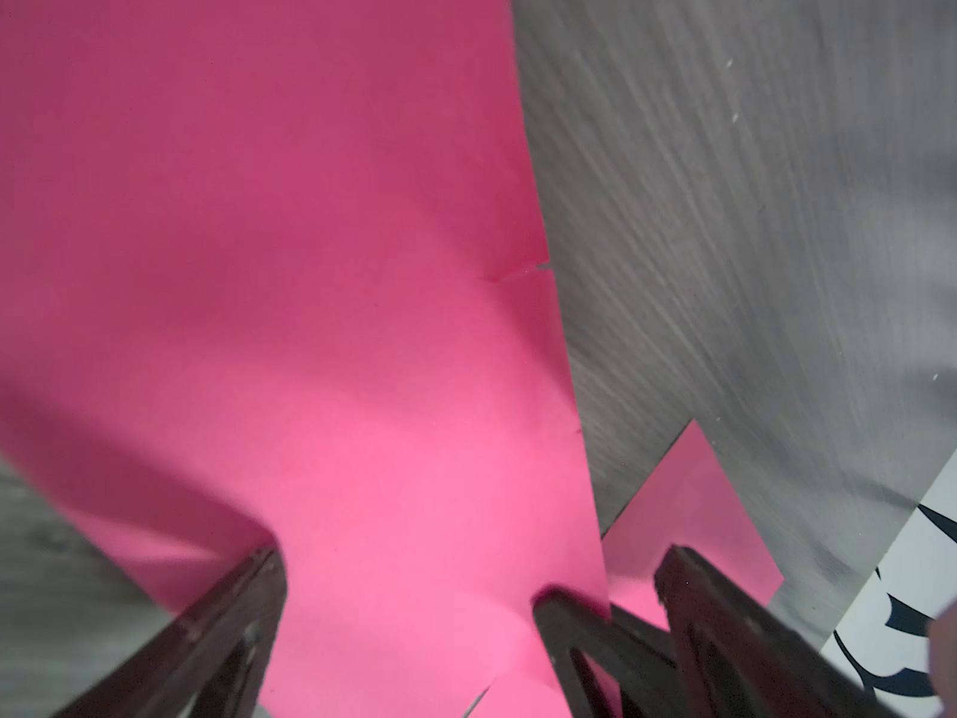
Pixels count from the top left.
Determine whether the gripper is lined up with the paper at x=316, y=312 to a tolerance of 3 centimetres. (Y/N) N.
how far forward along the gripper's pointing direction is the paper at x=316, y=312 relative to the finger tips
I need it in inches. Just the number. 0.5
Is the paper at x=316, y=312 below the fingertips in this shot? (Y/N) N.
